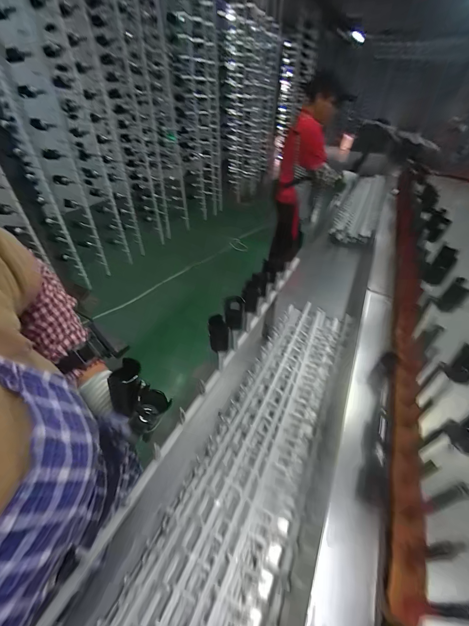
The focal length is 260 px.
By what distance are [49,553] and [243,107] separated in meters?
2.58

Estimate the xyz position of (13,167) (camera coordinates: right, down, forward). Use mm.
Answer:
(-900, -592, 1066)

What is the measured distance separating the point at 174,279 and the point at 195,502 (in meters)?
1.60

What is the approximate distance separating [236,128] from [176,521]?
2488mm

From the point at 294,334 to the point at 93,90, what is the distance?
1411 millimetres

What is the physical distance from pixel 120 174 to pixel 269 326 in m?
1.12

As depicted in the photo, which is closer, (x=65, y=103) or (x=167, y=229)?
(x=65, y=103)

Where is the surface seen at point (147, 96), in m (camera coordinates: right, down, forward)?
(-0.463, -1.152, 1.396)

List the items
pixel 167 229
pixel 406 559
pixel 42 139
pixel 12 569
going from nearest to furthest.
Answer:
pixel 12 569 → pixel 406 559 → pixel 42 139 → pixel 167 229

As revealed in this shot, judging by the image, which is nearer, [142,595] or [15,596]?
[15,596]

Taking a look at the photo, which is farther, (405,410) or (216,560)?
(405,410)

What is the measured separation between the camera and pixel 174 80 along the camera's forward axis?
168.9 centimetres

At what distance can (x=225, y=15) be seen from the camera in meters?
1.48

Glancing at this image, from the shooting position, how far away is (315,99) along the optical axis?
4.694ft

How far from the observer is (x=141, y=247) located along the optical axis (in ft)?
5.32

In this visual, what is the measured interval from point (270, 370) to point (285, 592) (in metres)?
0.48

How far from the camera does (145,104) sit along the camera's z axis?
1416mm

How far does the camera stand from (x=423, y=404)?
1.633 ft

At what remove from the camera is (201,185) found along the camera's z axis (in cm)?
202.6

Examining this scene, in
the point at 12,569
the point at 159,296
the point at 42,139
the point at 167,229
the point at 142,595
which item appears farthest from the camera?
the point at 159,296

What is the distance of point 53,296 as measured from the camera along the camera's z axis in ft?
1.26

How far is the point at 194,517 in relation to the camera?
53.7 centimetres

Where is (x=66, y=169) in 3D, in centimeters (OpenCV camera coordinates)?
(-74.8, -63.8, 116.4)
